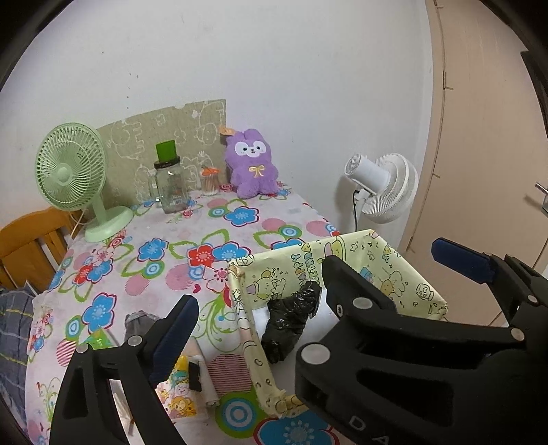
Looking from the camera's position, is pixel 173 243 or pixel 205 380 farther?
pixel 173 243

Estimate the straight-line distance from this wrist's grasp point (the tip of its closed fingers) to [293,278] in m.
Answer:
0.126

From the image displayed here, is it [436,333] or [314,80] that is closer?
[436,333]

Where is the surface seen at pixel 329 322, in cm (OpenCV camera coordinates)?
(6.9, 10.9, 25.5)

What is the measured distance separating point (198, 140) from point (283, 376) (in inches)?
25.03

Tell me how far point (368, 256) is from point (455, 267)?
163 mm

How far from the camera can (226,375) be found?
203 millimetres

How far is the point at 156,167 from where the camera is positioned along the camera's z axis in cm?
44.3

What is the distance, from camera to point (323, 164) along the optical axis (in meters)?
0.777

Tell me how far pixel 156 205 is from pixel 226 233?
0.305 m

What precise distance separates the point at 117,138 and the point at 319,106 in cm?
68.2

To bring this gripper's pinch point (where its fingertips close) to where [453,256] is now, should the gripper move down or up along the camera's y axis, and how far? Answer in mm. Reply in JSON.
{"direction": "up", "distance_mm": 23}

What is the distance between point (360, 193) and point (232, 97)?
21.67 inches

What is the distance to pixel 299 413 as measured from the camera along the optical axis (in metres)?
0.104

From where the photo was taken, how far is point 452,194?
79.6 cm

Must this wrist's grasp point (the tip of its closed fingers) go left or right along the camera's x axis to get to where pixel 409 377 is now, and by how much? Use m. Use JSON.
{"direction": "right", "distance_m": 0.035}

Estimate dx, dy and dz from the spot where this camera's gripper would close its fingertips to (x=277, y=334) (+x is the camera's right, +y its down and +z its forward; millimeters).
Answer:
(1, 64, 73)

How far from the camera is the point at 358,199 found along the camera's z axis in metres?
0.729

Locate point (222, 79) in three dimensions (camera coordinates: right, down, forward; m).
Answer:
(-0.160, -0.476, 0.481)

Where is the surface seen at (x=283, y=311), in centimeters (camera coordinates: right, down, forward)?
(0.8, 8.1, 22.7)

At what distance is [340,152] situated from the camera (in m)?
0.775

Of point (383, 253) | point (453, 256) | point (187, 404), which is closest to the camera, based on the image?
point (453, 256)

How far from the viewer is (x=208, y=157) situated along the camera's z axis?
607 millimetres

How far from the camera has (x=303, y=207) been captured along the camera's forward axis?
1.741 feet

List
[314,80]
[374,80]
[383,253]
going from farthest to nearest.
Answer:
[374,80]
[314,80]
[383,253]

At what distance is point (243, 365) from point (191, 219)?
1.226ft

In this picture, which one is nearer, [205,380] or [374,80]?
[205,380]
